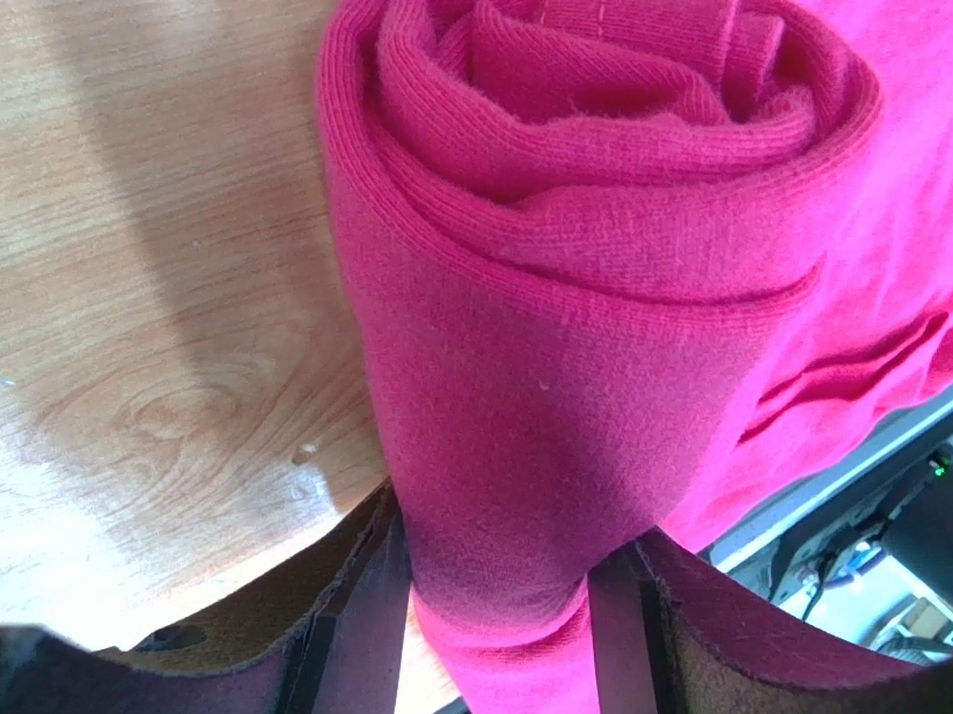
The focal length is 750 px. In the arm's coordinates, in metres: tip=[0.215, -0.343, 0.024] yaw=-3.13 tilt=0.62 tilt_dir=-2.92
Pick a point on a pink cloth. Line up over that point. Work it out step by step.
Pink cloth: pixel (696, 186)
Where the gripper would land: (452, 442)
Gap right in the picture ~ 0.006 m
Gap up in the picture ~ 0.077 m
Picture right, in the arm's axes = (cos(yaw), sin(yaw)) = (cos(-3.13), sin(-3.13)) = (-1.000, -0.012)
Picture up, in the arm's axes = (-sin(yaw), cos(yaw)) = (0.012, -1.000)
Move = gap right * picture right + gap up * picture up = 0.006 * (-1.000, -0.012) + 0.077 * (0.012, -1.000) = (-0.005, -0.077) m
New position = tip + move = (0.215, -0.343) + (-0.005, -0.077) = (0.210, -0.420) m
Length of the move = sqrt((-0.005)**2 + (-0.077)**2) = 0.077 m
Already lined up (within 0.02 m)? 0.077 >= 0.02, so no
